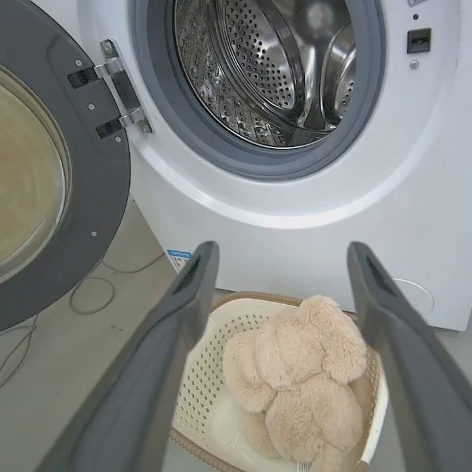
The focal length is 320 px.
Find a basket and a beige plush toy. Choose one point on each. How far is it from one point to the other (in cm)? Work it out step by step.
Basket: at (206, 430), depth ≈ 51.7 cm
Beige plush toy: at (294, 361), depth ≈ 44.0 cm
Gap across the image ≈ 20.0 cm
Depth gap = 51.7 - 44.0 = 7.7 cm
Total distance = √(gap across the image² + depth gap²) = √(20.0² + 7.7²) = 21.4 cm
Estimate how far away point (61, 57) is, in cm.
41.1
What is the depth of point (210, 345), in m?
0.533
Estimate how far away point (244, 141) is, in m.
0.586
